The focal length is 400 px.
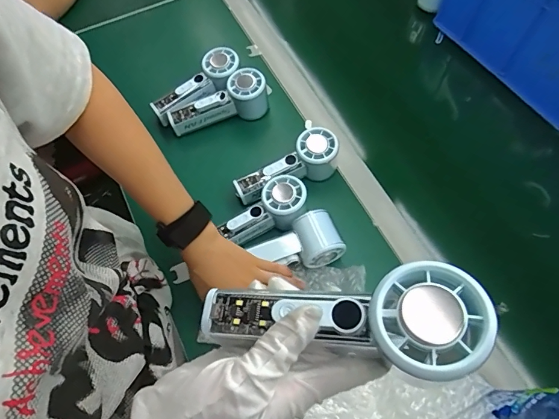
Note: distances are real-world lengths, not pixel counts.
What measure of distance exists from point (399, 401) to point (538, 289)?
1.053 feet

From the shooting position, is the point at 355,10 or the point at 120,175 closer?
the point at 120,175

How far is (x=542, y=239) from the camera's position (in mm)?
561

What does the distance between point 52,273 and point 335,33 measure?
42.68 inches

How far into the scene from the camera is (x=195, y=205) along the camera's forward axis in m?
0.443

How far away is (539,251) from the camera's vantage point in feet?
1.848

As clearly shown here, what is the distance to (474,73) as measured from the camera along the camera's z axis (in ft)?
2.308

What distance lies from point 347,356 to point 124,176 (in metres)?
0.286

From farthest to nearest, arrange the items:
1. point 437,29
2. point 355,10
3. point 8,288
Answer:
point 355,10 > point 437,29 > point 8,288

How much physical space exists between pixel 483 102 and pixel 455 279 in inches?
24.06

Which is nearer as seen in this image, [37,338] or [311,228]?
[37,338]

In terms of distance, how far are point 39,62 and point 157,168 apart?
5.55 inches

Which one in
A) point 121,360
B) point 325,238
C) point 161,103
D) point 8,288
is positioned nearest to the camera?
point 8,288

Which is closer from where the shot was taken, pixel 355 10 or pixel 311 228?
pixel 311 228

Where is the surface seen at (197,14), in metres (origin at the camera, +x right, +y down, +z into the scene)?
(-0.197, -0.466, 0.959)

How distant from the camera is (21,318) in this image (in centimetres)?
19.5

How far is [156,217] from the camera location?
417mm

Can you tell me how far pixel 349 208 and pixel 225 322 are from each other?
374 mm

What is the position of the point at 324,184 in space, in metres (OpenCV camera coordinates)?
(0.066, -0.037, 0.588)

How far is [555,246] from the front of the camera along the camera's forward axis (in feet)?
1.819

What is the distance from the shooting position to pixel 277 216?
1.674ft

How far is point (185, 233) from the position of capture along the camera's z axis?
414mm

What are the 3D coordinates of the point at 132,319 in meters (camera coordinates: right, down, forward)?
(-0.131, 0.098, 0.355)
